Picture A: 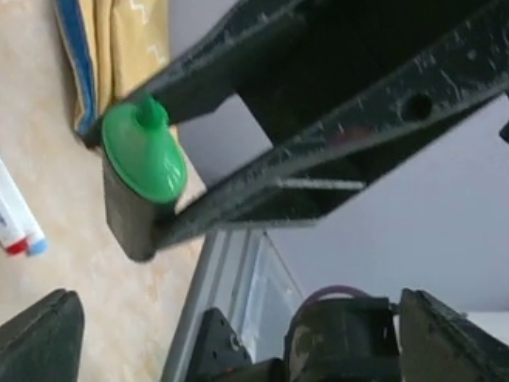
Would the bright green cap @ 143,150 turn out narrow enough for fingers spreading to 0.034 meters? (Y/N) Y
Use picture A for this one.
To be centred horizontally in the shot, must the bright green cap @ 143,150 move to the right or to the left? right
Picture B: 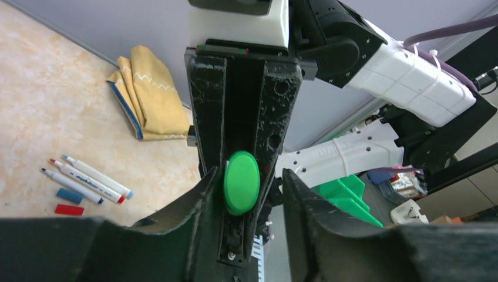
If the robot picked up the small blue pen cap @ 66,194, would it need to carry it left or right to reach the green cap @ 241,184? right
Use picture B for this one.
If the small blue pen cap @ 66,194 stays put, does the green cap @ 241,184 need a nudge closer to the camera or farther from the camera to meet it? farther
